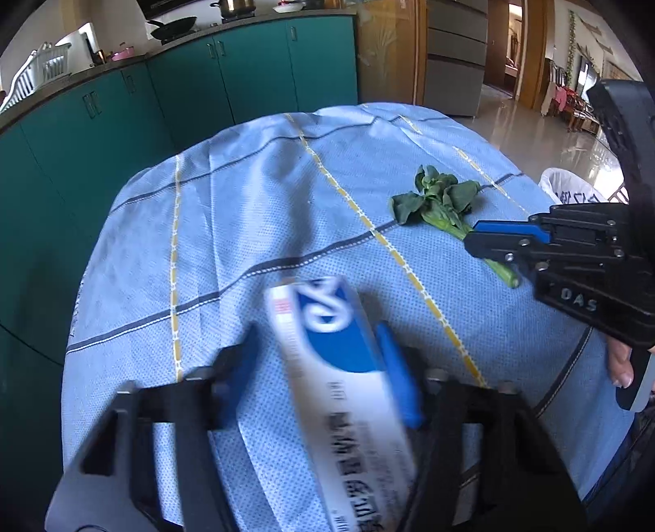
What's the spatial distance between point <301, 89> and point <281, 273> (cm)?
159.3 cm
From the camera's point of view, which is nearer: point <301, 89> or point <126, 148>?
point <126, 148>
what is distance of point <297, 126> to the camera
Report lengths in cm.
28.2 cm
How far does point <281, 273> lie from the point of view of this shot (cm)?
15.9 cm
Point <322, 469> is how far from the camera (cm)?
6.6 cm
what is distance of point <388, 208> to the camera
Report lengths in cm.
18.8 cm
